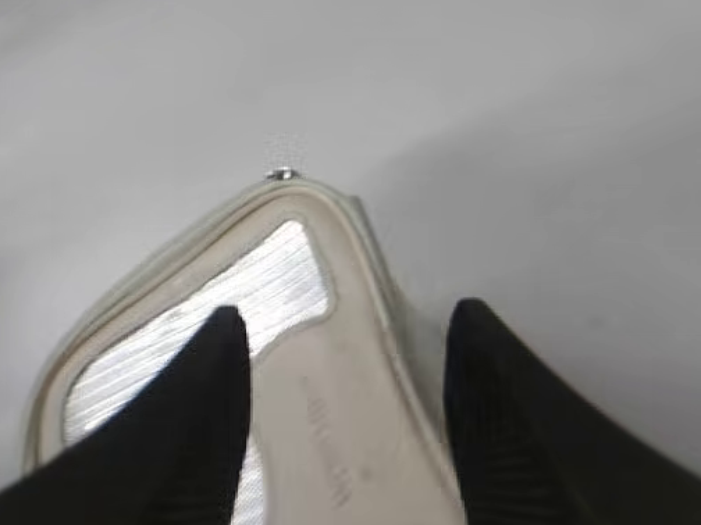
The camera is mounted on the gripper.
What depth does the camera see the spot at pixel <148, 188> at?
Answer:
493mm.
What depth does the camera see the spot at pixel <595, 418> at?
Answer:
83mm.
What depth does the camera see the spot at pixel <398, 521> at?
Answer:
312mm.
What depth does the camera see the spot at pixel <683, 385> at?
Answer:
308mm.
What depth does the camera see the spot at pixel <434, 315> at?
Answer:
360mm.
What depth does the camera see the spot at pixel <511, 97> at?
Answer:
395mm.
